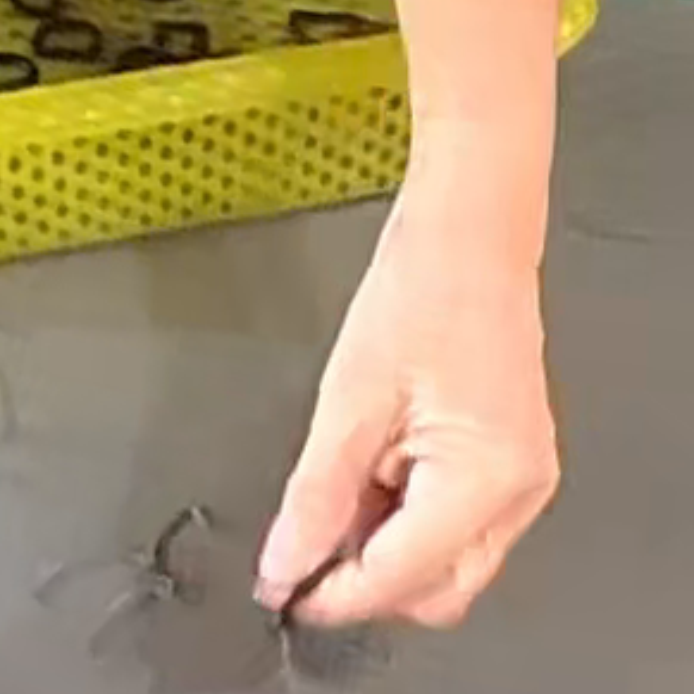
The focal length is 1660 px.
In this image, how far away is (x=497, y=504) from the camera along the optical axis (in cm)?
44.0

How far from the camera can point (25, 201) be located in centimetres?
57.4

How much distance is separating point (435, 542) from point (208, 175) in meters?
0.202

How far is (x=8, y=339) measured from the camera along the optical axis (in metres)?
0.573

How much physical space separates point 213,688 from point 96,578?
0.171ft

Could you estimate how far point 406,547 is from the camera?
439 millimetres

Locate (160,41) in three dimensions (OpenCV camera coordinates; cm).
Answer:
(-7.6, -12.5, 68.4)

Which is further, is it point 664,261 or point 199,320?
point 664,261

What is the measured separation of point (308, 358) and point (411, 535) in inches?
6.04

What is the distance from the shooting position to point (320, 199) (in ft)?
2.028

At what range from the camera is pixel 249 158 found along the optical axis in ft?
1.939

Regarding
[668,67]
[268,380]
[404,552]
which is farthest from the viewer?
[668,67]

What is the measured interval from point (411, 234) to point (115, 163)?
0.152 meters

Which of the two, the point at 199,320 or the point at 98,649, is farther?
the point at 199,320

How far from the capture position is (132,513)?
52.5cm

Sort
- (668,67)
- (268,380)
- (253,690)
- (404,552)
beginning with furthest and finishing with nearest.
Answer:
(668,67) → (268,380) → (253,690) → (404,552)

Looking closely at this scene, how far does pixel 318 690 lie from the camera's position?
0.490 meters

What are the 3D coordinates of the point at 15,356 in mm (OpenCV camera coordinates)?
(-114, 3, 568)

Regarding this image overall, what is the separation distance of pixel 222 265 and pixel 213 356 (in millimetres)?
46

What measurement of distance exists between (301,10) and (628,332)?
19.8 cm

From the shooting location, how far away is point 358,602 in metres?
0.444

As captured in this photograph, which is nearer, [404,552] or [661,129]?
[404,552]

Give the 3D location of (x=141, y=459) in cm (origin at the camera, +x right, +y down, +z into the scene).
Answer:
(-6.7, 3.7, 53.9)
